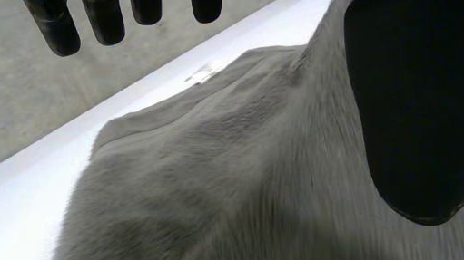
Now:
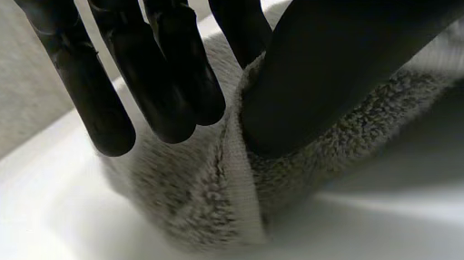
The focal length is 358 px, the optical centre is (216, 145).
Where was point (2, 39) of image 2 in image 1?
[41, 49]
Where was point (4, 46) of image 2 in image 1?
[42, 54]
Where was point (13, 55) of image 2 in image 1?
[48, 62]
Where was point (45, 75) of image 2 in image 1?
[72, 79]
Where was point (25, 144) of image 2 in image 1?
[52, 134]
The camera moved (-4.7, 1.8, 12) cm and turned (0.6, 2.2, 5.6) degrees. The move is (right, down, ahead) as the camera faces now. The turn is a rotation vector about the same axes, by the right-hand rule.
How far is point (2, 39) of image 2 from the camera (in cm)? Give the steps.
In image 1: (41, 49)
Lens distortion: small
With the camera's turn undone = (41, 49) rotated by (-0.6, -2.2, -5.6) degrees = (16, 70)
Disparity in y = 70 - 39 = 31 px
Pixels from centre = 70 - 145 = -75 px
Depth = (focal length · move down - pixels from centre · move ahead) / disparity = (358 · 1.8 - (-75) · 12) / 31 = (644.4 - (-900)) / 31 = 1544.4 / 31 = 49.8 cm
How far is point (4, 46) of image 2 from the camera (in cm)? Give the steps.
In image 1: (42, 54)
Lens distortion: small
With the camera's turn undone = (42, 54) rotated by (-0.6, -2.2, -5.6) degrees = (17, 75)
Disparity in y = 75 - 46 = 29 px
Pixels from centre = 75 - 145 = -70 px
Depth = (focal length · move down - pixels from centre · move ahead) / disparity = (358 · 1.8 - (-70) · 12) / 29 = (644.4 - (-840)) / 29 = 1484.4 / 29 = 51.2 cm
